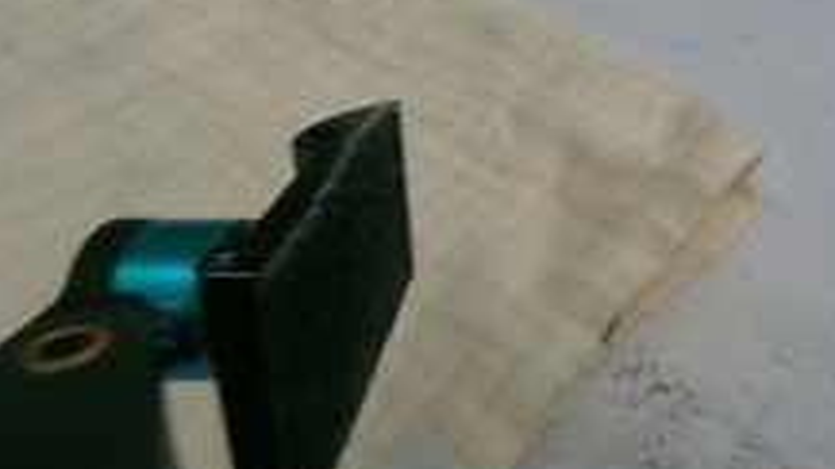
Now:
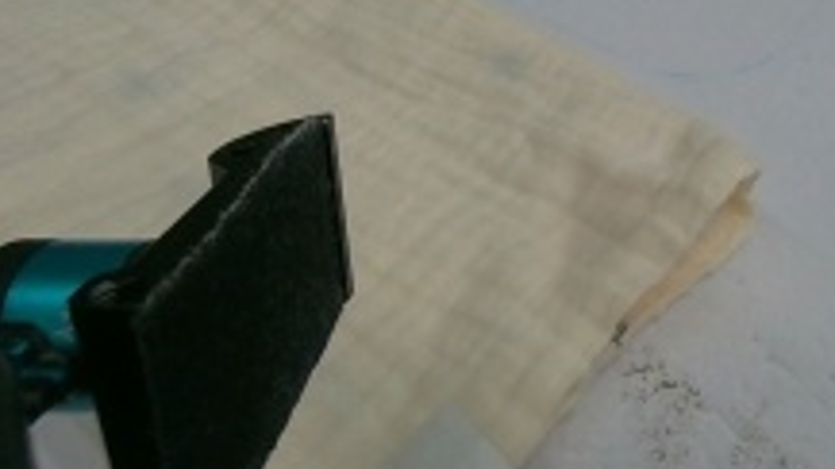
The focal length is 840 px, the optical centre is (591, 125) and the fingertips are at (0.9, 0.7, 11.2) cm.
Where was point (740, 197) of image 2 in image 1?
[742, 182]
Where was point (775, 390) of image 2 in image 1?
[778, 393]
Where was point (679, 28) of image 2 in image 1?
out of view
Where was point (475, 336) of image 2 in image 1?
[450, 337]
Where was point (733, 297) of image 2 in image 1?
[733, 290]
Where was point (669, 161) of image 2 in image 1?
[665, 142]
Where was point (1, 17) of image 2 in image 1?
out of view
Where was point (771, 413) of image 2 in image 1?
[773, 419]
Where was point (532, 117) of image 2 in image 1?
[516, 92]
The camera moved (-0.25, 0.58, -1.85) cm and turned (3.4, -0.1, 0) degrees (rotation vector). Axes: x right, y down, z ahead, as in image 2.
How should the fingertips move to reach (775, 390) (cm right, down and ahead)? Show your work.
Same point in image 1: (778, 393)
Lens distortion: small
Corrected for the turn = (778, 393) rotated by (-3.4, 0.1, 0) degrees = (784, 449)
Disparity in y = 449 − 390 = 59 px
Pixels from centre = 449 − 125 = 324 px
Depth = (focal length × move down − pixels from centre × move ahead) ÷ disparity = (840 × 0.58 − 324 × (-1.85)) ÷ 59 = (487.2 − (-599.4)) ÷ 59 = 1086.6 ÷ 59 = 18.4 cm
Right of the camera = (x − centre x) × depth ÷ focal length = (775 − 591) × 18.4 ÷ 840 = 4.0 cm
Down from the camera = (y − centre y) × depth ÷ focal length = (390 − 125) × 18.4 ÷ 840 = 5.8 cm
Offset = (right, down, depth) − fingertips = (4.0, 5.8, 18.4) − (0.9, 0.7, 11.2) = (3.1, 5.1, 7.2) cm
Would the fingertips close on that exact spot? no
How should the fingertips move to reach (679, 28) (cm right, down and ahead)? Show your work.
Same point in image 1: out of view, so can't triangulate
Depth by eye ≈ 26.8 cm
Right of the camera = (x − centre x) × depth ÷ focal length = (679 − 591) × 26.8 ÷ 840 = 2.8 cm
Down from the camera = (y − centre y) × depth ÷ focal length = (28 − 125) × 26.8 ÷ 840 = -3.1 cm
Offset = (right, down, depth) − fingertips = (2.8, -3.1, 26.8) − (0.9, 0.7, 11.2) = (1.9, -3.8, 15.6) cm
Would the fingertips close on that exact spot? no
